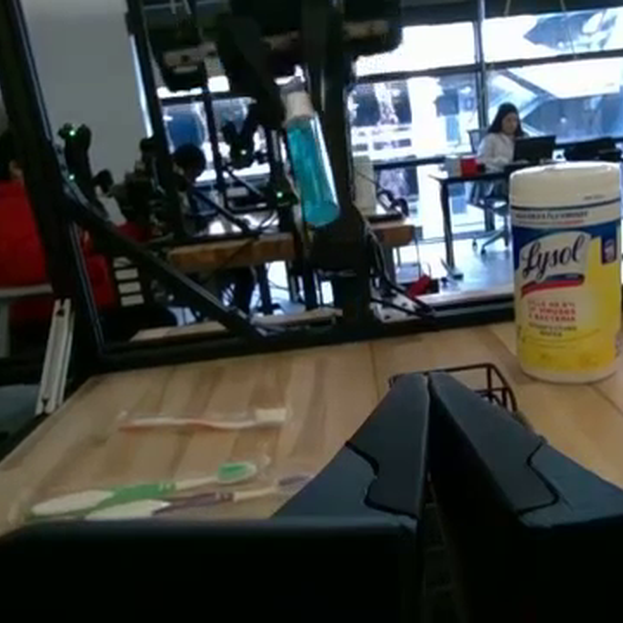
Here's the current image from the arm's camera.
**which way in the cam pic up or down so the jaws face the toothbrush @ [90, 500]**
Down.

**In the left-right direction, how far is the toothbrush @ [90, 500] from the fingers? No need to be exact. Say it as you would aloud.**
Left by twenty-four centimetres.

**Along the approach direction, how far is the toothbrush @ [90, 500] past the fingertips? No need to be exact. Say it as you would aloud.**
Twenty-seven centimetres.

